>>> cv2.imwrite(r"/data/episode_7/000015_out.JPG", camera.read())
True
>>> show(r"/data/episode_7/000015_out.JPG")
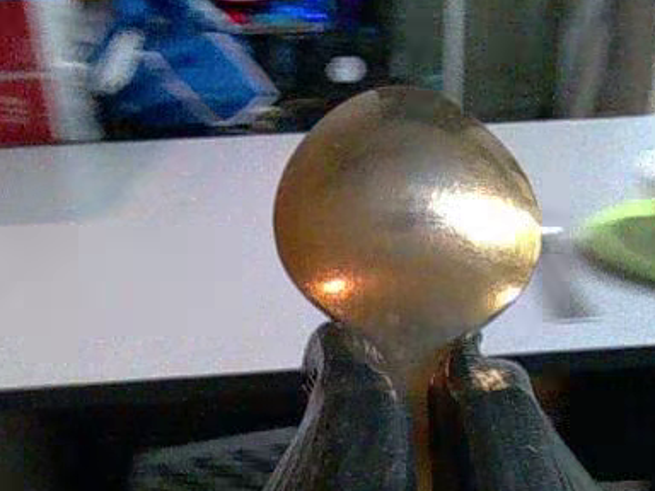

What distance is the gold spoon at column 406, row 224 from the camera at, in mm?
about 105 millimetres
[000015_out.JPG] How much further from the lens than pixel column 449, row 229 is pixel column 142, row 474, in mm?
about 883 millimetres
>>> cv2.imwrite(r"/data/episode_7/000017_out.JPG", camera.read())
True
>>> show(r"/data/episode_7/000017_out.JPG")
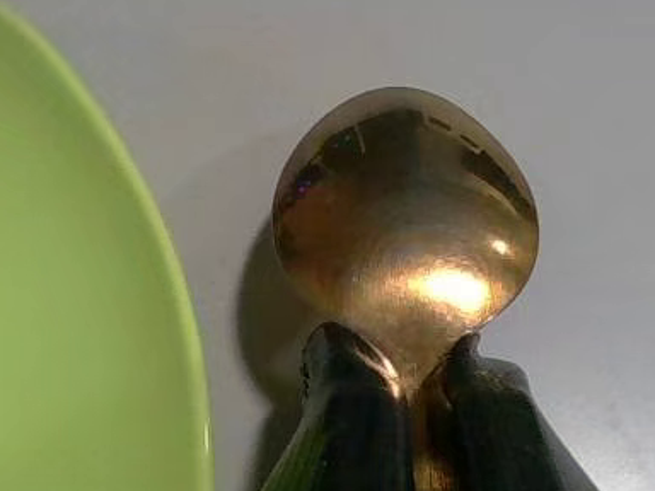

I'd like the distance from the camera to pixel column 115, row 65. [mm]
about 141 millimetres
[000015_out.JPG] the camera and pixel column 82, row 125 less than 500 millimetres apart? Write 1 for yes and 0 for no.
0
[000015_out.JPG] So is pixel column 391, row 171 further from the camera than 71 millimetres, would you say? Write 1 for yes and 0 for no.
1
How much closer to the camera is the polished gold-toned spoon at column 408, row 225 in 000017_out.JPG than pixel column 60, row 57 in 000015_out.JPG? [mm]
904 millimetres
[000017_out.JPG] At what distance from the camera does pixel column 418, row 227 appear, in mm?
about 98 millimetres
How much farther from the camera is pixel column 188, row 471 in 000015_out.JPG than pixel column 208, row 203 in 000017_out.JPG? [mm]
857 millimetres
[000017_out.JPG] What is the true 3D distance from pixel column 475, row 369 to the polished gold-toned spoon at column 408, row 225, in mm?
about 25 millimetres
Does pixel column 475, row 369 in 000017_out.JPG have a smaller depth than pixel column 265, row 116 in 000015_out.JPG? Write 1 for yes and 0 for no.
1
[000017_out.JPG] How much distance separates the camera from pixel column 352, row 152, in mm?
about 103 millimetres
